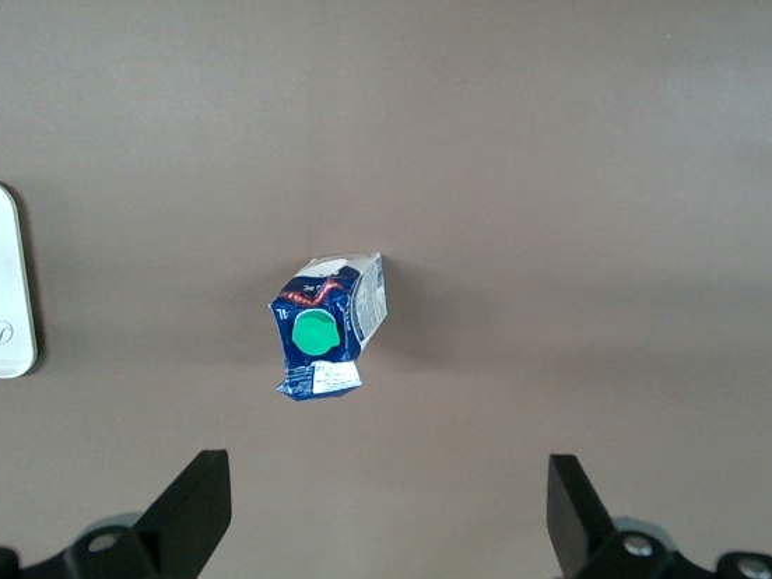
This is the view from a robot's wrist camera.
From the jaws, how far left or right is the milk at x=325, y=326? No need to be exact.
left by 6 cm

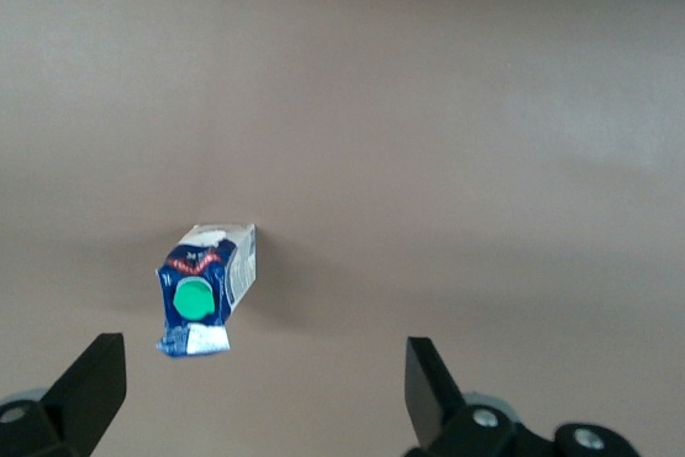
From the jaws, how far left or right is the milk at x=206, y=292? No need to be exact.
left by 7 cm

